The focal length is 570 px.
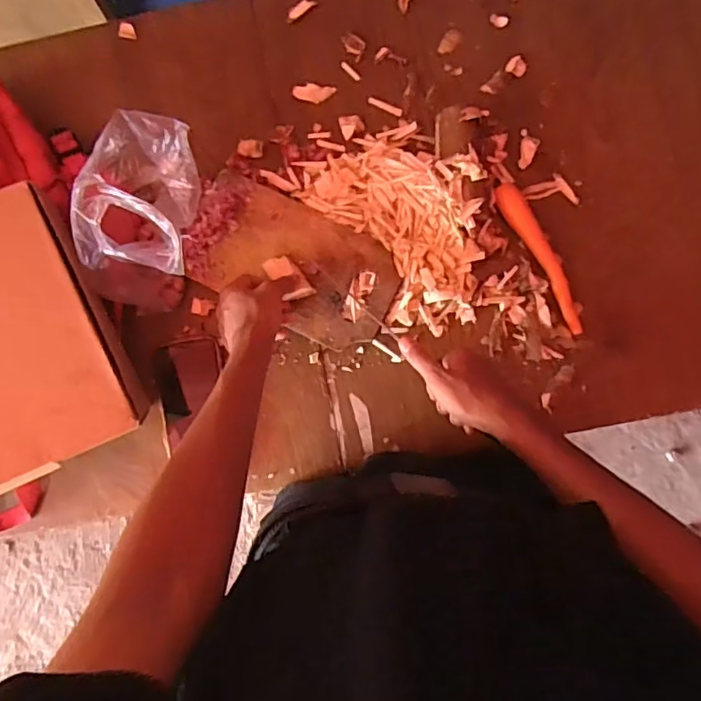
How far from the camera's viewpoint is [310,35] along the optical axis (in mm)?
694

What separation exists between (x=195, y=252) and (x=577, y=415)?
0.474m

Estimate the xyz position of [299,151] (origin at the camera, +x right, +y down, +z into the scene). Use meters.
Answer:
(-0.062, -0.239, 0.681)

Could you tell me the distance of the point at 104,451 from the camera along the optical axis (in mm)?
652

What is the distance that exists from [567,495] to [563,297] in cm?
28.4

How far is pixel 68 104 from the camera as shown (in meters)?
0.707

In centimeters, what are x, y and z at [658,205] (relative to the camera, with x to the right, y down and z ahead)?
(35.0, -16.6, 67.5)

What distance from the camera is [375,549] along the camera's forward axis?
0.361 meters

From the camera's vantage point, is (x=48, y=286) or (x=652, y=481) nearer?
(x=48, y=286)

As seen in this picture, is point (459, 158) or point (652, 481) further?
point (652, 481)

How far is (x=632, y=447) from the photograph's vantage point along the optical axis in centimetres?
140.9

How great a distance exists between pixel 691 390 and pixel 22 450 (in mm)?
710

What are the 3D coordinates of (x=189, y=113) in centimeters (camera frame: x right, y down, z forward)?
(-20.2, -29.7, 69.8)

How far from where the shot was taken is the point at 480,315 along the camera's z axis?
0.668 metres

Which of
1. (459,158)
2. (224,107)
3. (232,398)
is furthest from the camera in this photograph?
(224,107)

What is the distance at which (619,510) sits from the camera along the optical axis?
0.417 m

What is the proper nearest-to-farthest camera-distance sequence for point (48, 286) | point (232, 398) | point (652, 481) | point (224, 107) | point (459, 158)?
point (232, 398), point (48, 286), point (459, 158), point (224, 107), point (652, 481)

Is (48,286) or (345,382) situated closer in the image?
(48,286)

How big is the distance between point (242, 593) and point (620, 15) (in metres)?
0.751

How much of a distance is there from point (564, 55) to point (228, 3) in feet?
1.370

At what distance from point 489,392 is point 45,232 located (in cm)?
44.1

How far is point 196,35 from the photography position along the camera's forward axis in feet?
2.322

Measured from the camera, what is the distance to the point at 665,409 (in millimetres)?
661
